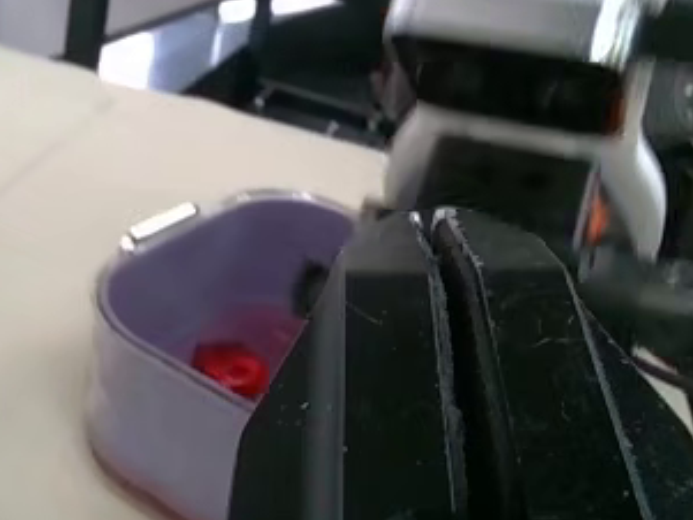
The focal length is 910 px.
Prompt: Seen from the camera, which is farther off, the spot at pixel [650, 171] or the spot at pixel [139, 362]?
Response: The spot at pixel [139, 362]

Prompt: What is the depth value of the spot at pixel [417, 311]? Roughly is fine. Write numbers in words.
Response: Seven centimetres

Prompt: how far is it the spot at pixel [431, 325] to the spot at pixel [113, 378]
Roughly is fine. Write numbers in words.
Response: Twenty-six centimetres

Prompt: Distance of the spot at pixel [466, 447] relative to the spot at pixel [81, 465]? Roughly is fine. Write numbers in words.
Response: Thirty-one centimetres

